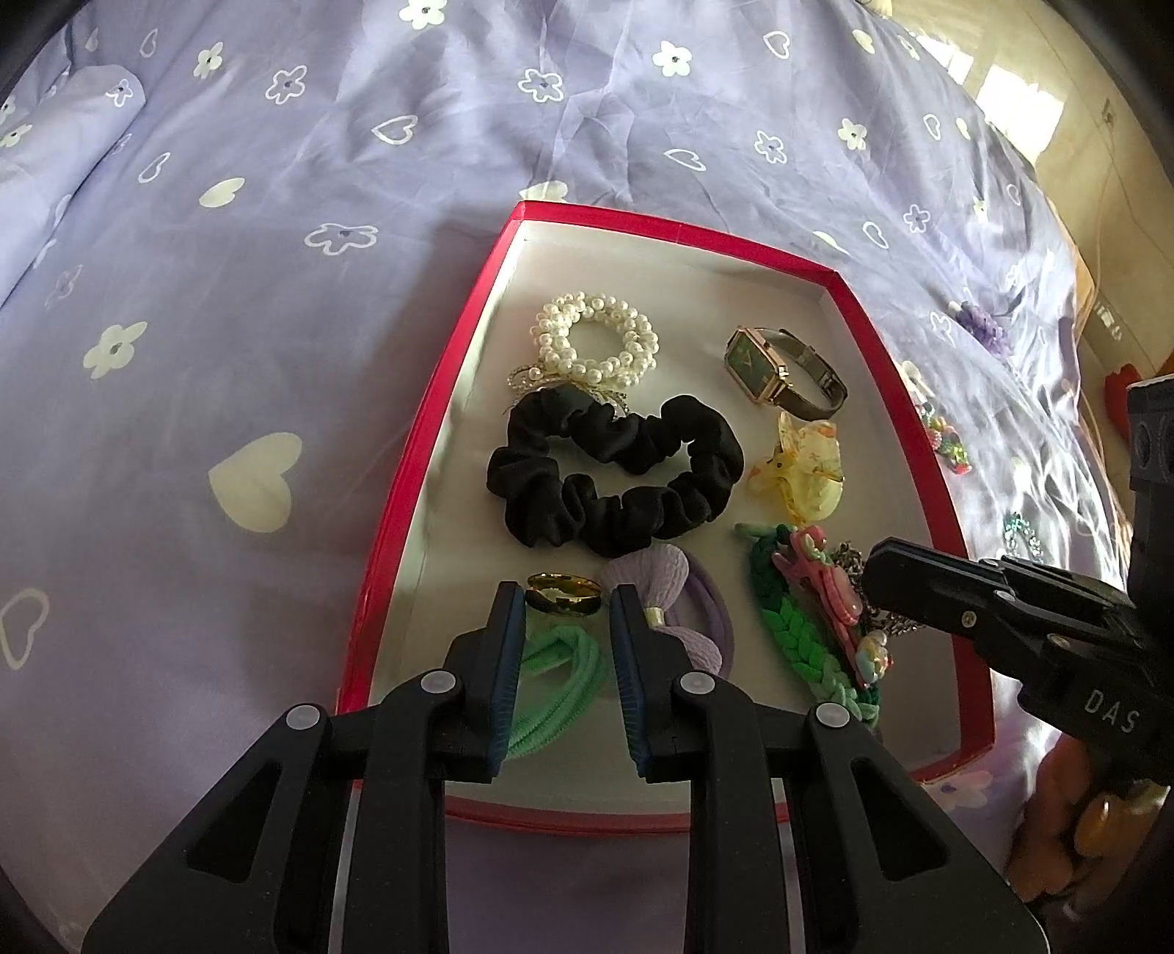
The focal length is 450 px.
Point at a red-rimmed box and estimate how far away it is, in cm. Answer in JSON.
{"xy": [548, 246], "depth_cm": 23.8}
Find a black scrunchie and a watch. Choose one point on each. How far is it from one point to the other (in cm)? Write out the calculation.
Black scrunchie: pixel (548, 508), depth ~ 13.4 cm
Watch: pixel (756, 356), depth ~ 18.7 cm
Gap in the image plane ~ 11.2 cm
Depth gap = 18.7 - 13.4 = 5.3 cm
Total distance = sqrt(gap in the image plane**2 + depth gap**2) = sqrt(11.2**2 + 5.3**2) = 12.4 cm
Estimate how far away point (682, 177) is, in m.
0.291
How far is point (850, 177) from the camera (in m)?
0.363
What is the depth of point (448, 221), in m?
0.229
